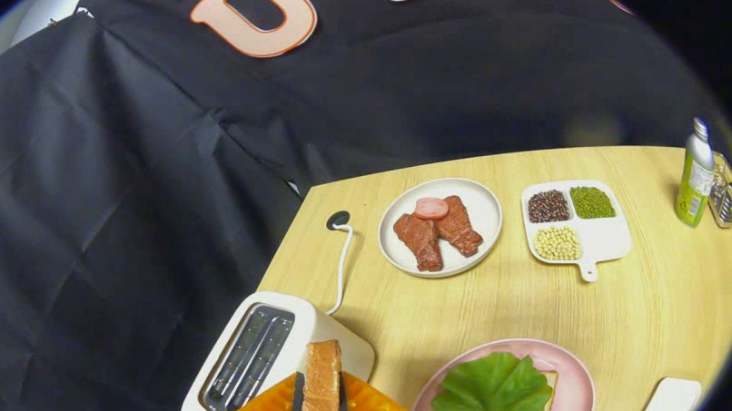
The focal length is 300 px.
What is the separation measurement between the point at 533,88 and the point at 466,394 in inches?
23.58

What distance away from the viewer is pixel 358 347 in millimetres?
301

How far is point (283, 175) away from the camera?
3.340 feet

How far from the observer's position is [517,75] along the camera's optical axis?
0.479m

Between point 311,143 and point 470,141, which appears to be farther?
point 311,143

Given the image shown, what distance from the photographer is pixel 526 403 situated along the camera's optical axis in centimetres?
19.7

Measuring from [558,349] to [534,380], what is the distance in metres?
0.043

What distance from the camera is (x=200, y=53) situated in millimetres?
667

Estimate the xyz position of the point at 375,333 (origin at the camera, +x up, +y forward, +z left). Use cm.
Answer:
(-20.1, 37.8, -1.8)

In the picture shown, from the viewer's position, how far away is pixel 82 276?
51.5 cm

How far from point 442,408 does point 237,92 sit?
38.35 inches

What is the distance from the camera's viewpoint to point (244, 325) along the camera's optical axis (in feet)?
0.860

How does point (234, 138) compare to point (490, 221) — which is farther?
point (234, 138)

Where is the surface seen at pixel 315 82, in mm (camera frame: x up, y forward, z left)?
(369, 699, 113)

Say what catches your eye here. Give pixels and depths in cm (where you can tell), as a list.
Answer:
- pink plate [570,403]
- wooden table [639,317]
- white toaster [240,354]
- green bottle [693,175]
- green lettuce leaf [492,397]: 21.8 cm

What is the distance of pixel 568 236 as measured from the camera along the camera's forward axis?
1.114 ft

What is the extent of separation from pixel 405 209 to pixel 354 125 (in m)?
0.384
